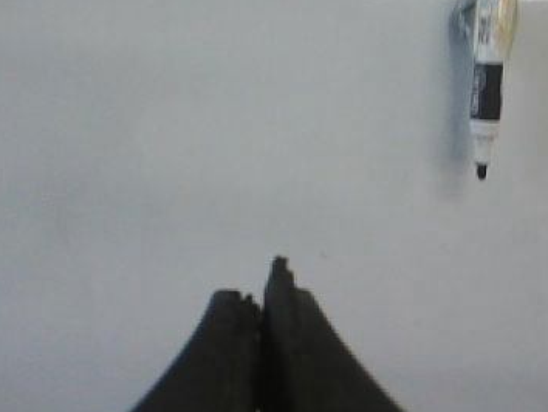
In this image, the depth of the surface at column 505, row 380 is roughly 42 cm.
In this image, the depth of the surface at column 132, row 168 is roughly 40 cm.
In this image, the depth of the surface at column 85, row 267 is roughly 41 cm.
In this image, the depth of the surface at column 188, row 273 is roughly 41 cm.
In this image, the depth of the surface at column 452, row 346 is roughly 42 cm.
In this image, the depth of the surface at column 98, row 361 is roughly 43 cm.
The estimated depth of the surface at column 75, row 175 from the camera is 40 cm.
